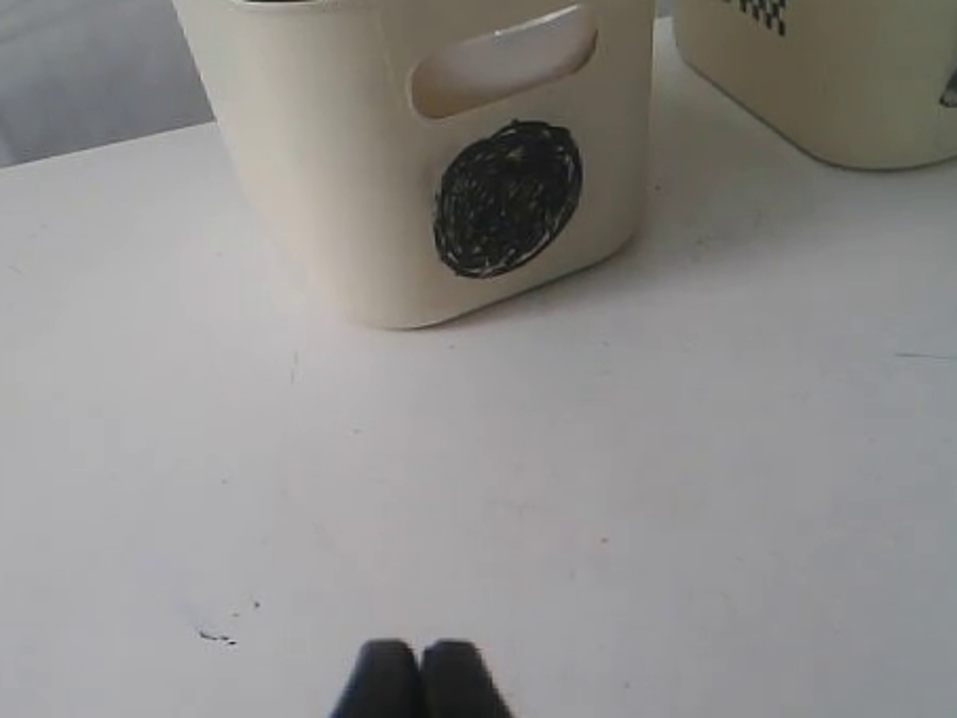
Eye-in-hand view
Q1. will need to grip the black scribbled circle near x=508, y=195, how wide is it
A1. About 0.068 meters.

